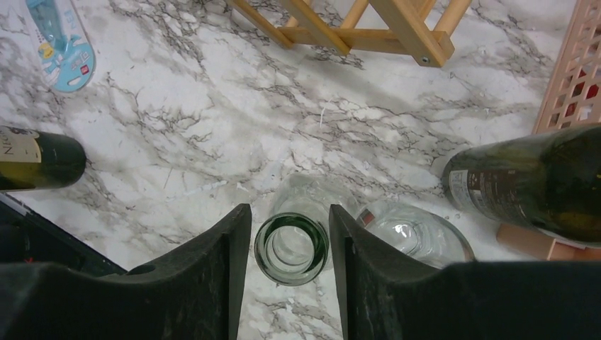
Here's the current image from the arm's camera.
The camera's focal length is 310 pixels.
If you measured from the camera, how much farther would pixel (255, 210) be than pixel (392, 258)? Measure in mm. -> 305 millimetres
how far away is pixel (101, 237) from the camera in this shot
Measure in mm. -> 413 millimetres
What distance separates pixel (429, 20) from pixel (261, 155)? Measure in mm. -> 260 millimetres
